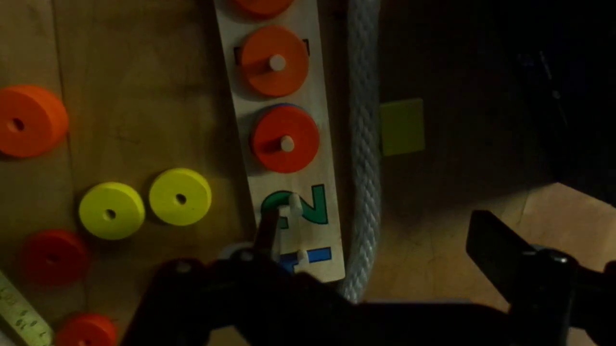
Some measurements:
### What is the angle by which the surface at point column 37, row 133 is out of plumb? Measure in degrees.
88 deg

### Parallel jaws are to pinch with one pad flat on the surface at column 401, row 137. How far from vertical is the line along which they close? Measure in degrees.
6 deg

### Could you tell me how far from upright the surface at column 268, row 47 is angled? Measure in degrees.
90 deg

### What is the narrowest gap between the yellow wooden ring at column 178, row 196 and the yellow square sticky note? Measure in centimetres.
10.8 centimetres

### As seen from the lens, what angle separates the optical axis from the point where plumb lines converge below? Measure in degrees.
20 deg

